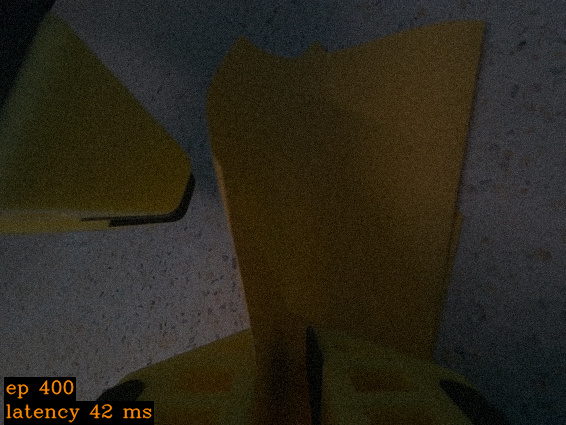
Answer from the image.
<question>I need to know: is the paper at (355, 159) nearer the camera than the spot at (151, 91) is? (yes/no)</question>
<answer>yes</answer>
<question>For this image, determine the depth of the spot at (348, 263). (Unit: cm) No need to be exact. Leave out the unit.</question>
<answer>11</answer>
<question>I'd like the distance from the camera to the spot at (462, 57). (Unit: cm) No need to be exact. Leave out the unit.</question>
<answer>10</answer>
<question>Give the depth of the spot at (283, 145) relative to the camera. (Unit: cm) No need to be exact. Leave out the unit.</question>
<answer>13</answer>
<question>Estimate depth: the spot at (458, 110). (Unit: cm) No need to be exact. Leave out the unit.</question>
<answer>10</answer>
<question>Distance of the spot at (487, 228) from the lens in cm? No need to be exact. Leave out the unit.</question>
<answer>9</answer>
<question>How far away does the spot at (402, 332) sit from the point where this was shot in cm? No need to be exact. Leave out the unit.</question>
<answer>9</answer>
